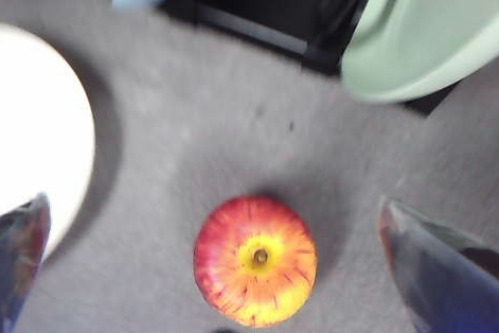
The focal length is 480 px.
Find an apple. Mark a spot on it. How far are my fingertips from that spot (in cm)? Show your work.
Where the fingertips would meet: at (216, 209), depth ≈ 13.4 cm
Apple: at (254, 246), depth ≈ 25.6 cm
Ahead = object depth - fingertip depth = 25.6 - 13.4 = 12.2 cm
Right of the fingertips ≈ 2.0 cm
Down from the fingertips ≈ 4.3 cm
Total distance = sqrt(ahead^2 + right^2 + down^2) = sqrt(12.2^2 + 2.0^2 + 4.3^2) = 13.1 cm
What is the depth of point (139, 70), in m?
0.359
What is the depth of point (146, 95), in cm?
35.2
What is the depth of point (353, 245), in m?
0.305
